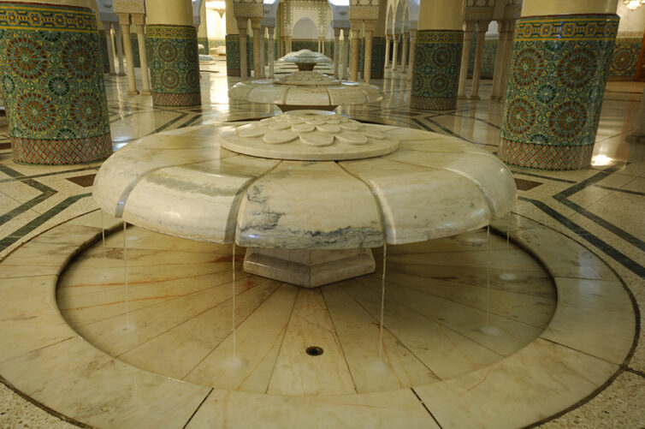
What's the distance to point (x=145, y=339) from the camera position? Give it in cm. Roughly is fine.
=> Around 429 cm.
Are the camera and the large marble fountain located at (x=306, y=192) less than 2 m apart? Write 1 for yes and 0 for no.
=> 0
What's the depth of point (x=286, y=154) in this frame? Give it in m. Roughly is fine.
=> Maybe 4.35 m.
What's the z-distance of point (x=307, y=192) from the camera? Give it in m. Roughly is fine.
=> About 3.76 m from the camera.
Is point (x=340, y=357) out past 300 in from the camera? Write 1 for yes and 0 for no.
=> 0
